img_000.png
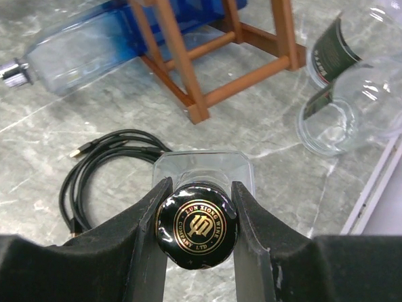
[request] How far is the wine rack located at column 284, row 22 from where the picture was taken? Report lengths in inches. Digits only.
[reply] 10.2
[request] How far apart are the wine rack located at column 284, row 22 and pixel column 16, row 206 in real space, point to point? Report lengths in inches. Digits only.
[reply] 15.2
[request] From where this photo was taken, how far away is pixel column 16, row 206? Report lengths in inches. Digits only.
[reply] 15.3
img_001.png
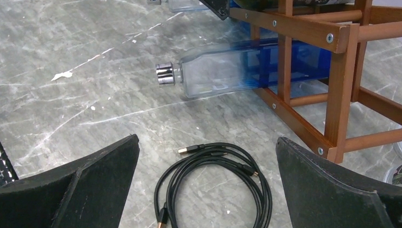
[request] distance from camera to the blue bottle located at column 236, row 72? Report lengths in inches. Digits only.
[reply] 12.9
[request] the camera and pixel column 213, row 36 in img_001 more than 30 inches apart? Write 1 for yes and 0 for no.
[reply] 0
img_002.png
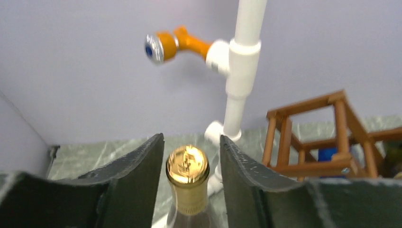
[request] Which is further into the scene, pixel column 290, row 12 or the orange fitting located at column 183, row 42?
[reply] pixel column 290, row 12
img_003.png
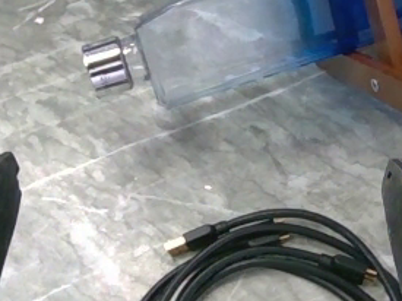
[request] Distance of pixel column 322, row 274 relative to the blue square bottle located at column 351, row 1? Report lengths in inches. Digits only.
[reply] 6.3
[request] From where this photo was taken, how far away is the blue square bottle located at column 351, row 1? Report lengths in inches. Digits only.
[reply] 14.3
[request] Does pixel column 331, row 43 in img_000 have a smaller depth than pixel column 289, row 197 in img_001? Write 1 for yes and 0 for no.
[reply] 0
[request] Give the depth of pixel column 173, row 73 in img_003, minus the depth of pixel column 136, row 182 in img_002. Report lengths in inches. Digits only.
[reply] 10.5
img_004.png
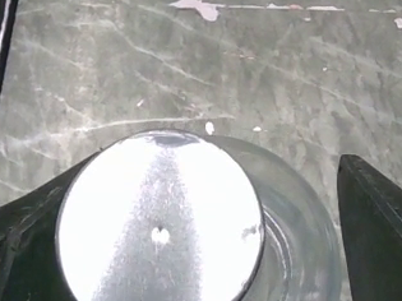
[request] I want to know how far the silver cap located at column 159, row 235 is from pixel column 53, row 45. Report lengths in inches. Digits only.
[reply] 12.0
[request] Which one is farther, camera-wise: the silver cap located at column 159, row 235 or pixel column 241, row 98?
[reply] pixel column 241, row 98
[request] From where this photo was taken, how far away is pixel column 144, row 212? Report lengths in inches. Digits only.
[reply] 3.4
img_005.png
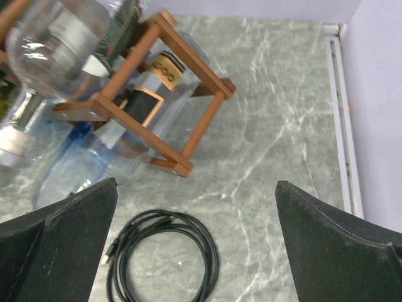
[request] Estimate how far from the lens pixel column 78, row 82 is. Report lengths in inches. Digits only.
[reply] 10.7
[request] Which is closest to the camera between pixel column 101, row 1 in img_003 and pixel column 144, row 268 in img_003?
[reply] pixel column 144, row 268 in img_003
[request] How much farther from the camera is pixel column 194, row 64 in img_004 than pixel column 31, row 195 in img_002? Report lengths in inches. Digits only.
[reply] 12.3
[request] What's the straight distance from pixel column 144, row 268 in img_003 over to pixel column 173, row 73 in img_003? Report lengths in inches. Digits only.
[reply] 4.8
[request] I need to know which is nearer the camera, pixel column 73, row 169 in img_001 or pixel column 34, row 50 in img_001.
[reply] pixel column 73, row 169 in img_001
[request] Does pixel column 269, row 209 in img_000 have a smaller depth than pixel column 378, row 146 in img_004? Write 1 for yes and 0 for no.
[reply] 0
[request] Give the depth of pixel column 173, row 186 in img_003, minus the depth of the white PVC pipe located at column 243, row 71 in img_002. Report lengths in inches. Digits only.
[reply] 7.5
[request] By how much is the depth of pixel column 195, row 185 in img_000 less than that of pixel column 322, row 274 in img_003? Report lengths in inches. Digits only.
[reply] 10.4
